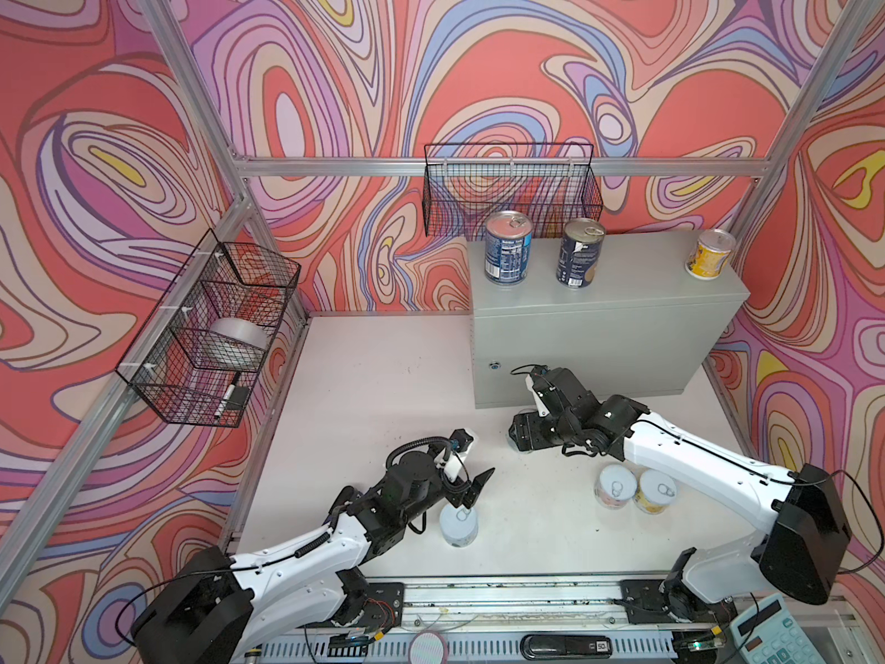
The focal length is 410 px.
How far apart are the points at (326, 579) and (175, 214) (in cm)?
70.1
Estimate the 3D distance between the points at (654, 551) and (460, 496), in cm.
43.8
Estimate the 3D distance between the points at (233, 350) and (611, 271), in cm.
73.3
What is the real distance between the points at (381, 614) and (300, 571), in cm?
31.2
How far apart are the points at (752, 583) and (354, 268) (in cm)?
108.9
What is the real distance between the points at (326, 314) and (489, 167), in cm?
67.8
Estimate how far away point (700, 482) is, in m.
0.497
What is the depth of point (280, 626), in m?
0.512
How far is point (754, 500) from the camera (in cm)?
44.4
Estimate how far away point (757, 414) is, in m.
0.996
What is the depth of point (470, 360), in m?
0.932
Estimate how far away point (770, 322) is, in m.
0.947
